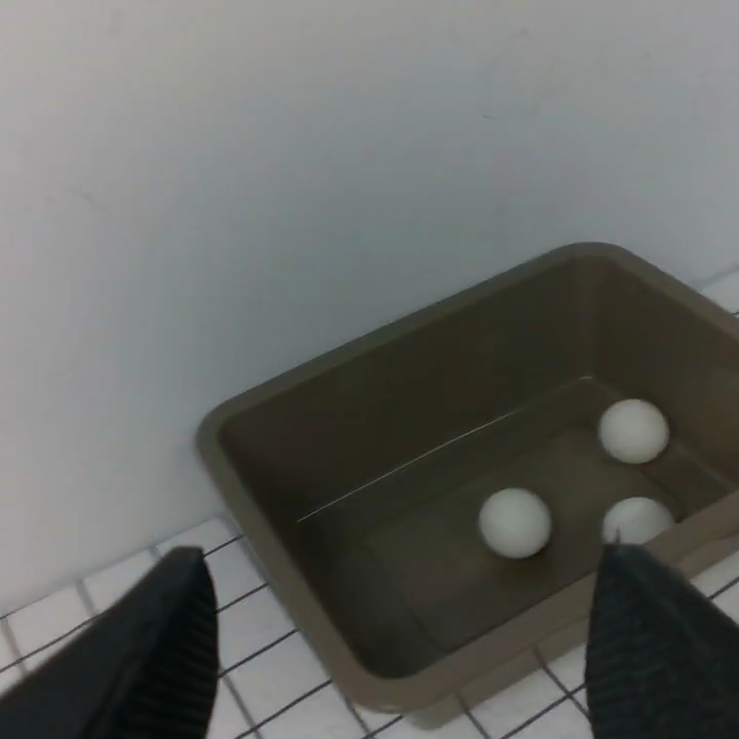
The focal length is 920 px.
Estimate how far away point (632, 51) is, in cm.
54.8
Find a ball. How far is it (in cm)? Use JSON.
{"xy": [512, 514], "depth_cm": 51.5}
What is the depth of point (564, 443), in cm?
60.4
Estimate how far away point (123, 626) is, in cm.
9.4
